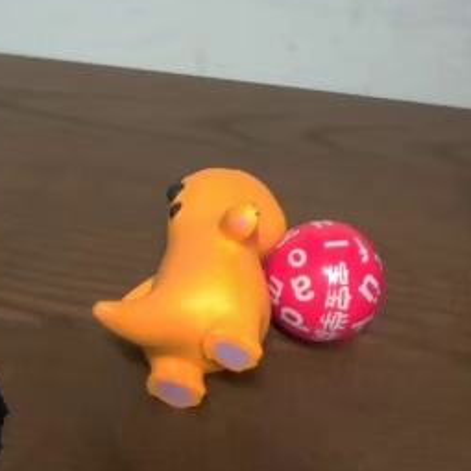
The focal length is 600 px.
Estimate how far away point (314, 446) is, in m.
0.27
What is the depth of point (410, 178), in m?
0.49
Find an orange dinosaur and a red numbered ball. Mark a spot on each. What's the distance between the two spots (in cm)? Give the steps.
Orange dinosaur: pixel (193, 314), depth ≈ 25.3 cm
Red numbered ball: pixel (326, 270), depth ≈ 29.1 cm
Offset in the image plane ≈ 6.1 cm
Depth offset = 29.1 - 25.3 = 3.8 cm
Straight-line distance = √(offset in the image plane² + depth offset²) = √(6.1² + 3.8²) = 7.2 cm
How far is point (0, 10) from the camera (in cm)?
58.0
